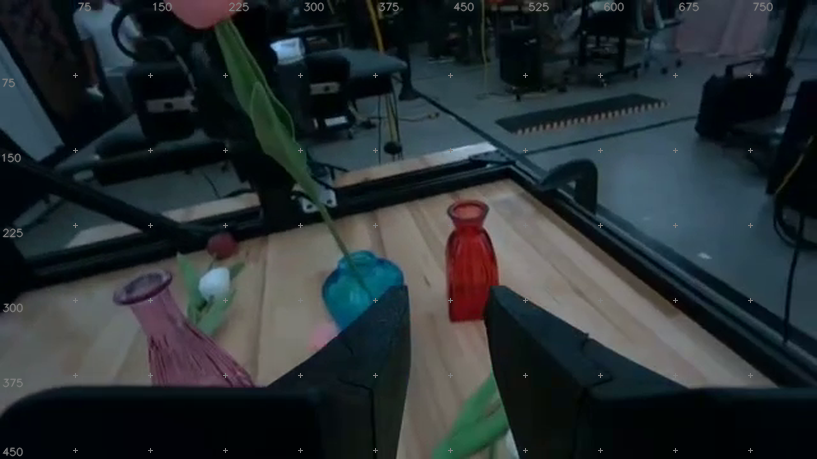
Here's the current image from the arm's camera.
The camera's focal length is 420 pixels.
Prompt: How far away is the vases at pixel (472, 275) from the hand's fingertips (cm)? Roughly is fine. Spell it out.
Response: Twenty-eight centimetres.

